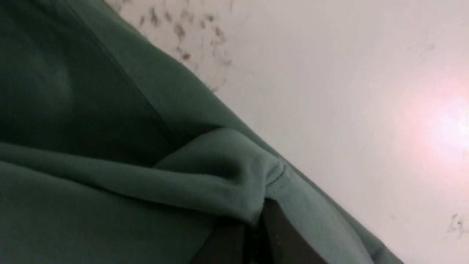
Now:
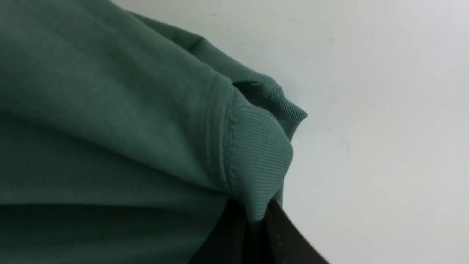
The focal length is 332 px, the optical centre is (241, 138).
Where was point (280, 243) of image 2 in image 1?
on the gripper
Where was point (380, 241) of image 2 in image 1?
out of view
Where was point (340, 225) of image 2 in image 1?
out of view
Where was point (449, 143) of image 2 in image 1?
out of view
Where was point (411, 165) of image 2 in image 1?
out of view
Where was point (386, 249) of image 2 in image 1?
out of view
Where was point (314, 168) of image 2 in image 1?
out of view
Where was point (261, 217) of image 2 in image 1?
on the gripper
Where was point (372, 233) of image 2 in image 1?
out of view
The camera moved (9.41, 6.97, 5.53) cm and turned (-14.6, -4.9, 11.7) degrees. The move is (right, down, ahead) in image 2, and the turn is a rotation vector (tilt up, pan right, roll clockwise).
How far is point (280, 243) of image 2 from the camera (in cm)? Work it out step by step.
Match in image 1: it moves with the camera, so can't triangulate
Depth ≈ 8.5 cm
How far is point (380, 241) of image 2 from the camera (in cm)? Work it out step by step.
Match in image 1: out of view, so can't triangulate
Depth ≈ 20.6 cm
